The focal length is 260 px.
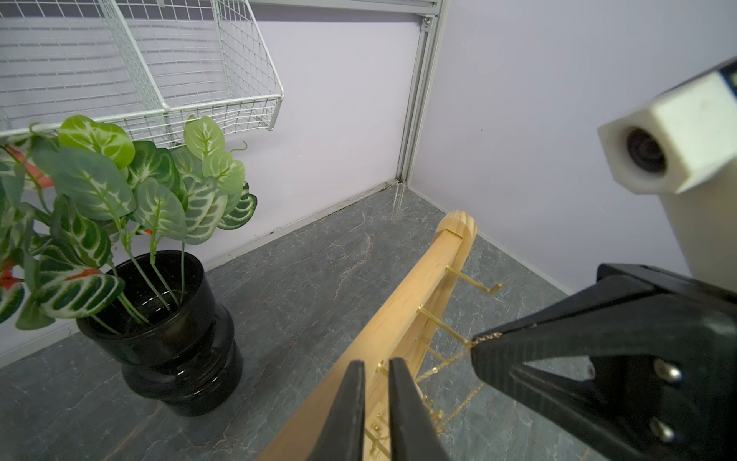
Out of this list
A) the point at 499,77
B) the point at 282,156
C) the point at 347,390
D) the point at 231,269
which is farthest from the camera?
the point at 499,77

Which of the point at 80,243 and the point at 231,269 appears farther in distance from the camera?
the point at 231,269

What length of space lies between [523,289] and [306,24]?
23.84 inches

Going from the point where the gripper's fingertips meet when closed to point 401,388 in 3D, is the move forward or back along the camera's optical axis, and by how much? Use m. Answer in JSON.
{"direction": "back", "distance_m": 0.017}

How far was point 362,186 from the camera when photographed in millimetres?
726

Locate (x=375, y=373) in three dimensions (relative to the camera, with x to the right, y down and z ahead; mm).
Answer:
(2, 62, 118)

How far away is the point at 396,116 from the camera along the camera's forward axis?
68.4 centimetres

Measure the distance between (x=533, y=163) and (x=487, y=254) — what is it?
0.664 feet

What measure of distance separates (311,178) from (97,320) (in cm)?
42.0

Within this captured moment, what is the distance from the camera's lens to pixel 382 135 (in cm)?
68.4

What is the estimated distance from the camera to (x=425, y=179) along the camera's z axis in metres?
0.760

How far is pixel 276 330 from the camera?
40.7 centimetres

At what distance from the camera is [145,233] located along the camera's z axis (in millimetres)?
233

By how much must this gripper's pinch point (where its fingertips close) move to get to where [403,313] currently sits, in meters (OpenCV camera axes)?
(0.017, -0.007, 0.044)

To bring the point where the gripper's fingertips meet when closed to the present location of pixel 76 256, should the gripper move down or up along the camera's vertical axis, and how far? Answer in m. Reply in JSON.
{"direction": "up", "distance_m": 0.031}

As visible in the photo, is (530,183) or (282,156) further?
(530,183)

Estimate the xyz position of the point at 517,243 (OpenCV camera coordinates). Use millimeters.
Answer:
(343, 35, 611)

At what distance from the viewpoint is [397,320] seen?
0.443ft

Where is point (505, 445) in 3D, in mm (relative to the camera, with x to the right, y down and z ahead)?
(171, 261, 330)

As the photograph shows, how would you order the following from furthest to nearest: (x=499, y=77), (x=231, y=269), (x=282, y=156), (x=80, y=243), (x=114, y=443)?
(x=499, y=77)
(x=282, y=156)
(x=231, y=269)
(x=114, y=443)
(x=80, y=243)

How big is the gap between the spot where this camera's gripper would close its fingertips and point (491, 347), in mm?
58

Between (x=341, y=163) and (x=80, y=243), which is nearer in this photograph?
(x=80, y=243)

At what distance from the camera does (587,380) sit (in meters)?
0.116

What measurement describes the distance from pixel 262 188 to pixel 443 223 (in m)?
0.425

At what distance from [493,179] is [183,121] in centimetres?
59.6

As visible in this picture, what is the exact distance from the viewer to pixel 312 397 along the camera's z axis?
0.105m

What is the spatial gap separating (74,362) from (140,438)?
0.498 feet
